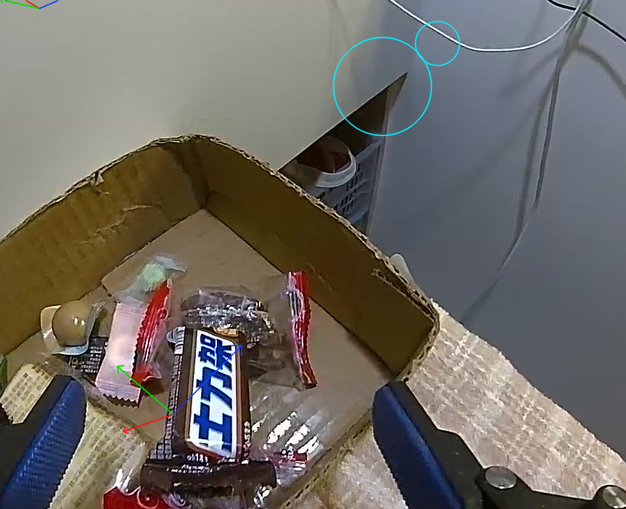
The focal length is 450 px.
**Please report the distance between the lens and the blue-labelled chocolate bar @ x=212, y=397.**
14.4 cm

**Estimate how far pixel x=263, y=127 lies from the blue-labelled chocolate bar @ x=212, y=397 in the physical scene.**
32.3 cm

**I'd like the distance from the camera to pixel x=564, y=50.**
42.3 cm

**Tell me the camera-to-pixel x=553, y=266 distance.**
62.2 cm

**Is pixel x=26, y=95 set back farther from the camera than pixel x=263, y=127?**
nope

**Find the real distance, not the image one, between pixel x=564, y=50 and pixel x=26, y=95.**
53.2 cm

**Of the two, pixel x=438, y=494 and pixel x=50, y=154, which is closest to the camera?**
pixel x=438, y=494

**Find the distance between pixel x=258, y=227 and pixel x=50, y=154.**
14.5 cm

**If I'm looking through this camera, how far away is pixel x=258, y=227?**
24.4 cm

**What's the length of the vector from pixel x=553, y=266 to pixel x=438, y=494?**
64.8 cm

